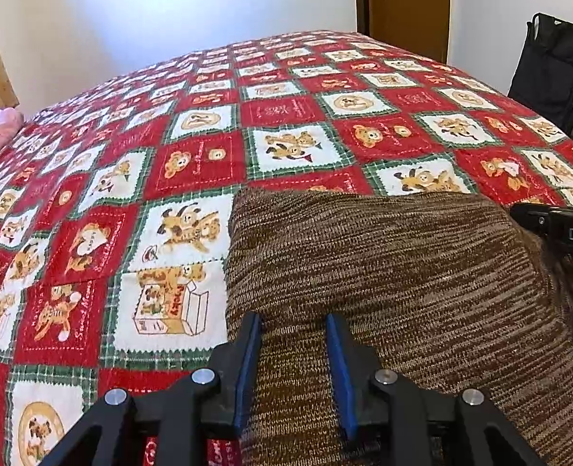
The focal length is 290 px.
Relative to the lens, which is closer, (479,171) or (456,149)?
(479,171)

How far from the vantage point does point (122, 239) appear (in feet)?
0.67

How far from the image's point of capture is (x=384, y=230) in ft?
0.46

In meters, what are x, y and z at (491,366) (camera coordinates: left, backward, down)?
(-0.091, -0.097, 0.058)

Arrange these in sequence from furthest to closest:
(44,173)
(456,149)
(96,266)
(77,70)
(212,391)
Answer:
(77,70) → (44,173) → (456,149) → (96,266) → (212,391)

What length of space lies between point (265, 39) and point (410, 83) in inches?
32.09

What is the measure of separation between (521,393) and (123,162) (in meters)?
0.39

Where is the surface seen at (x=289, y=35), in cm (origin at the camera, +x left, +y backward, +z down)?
(-0.8, -96.6, -77.5)

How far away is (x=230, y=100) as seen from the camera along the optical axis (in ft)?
1.28

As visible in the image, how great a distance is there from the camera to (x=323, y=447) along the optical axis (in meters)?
0.09

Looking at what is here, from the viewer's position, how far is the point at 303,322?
0.12 meters

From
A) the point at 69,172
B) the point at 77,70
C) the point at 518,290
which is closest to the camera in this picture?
the point at 518,290

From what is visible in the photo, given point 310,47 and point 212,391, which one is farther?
point 310,47

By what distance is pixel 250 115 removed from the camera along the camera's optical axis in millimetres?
337

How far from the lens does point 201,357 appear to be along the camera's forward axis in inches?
5.32

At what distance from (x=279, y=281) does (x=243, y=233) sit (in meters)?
0.04

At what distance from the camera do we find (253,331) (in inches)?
4.16

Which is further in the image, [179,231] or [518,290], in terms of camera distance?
[179,231]

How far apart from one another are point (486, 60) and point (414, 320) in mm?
2563

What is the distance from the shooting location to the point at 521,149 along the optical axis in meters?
0.25

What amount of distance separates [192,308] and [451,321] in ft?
0.44

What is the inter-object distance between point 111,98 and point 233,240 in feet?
2.42

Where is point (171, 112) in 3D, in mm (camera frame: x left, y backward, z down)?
(166, -376, -175)
